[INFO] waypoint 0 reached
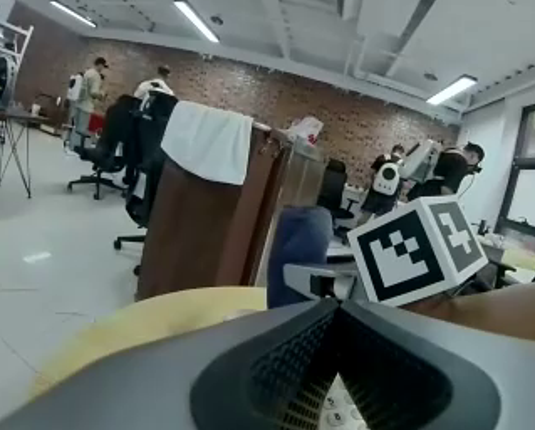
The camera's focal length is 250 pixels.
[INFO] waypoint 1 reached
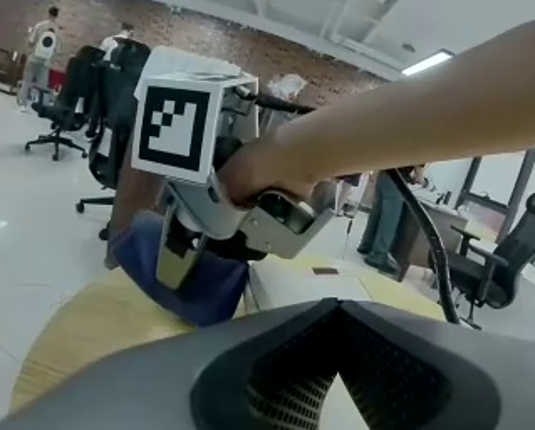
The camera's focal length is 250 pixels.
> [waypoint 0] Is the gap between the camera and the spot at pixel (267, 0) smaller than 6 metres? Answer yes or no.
Yes.
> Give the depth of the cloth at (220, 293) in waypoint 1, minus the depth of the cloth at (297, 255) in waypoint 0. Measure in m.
-0.05 metres.
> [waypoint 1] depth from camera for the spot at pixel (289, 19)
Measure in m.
~3.47 metres.
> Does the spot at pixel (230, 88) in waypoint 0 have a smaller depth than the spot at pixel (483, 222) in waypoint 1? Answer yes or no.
No.
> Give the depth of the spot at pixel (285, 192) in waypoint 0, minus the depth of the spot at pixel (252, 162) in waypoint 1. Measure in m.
1.03 metres.
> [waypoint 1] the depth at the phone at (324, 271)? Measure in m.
~0.30 metres.
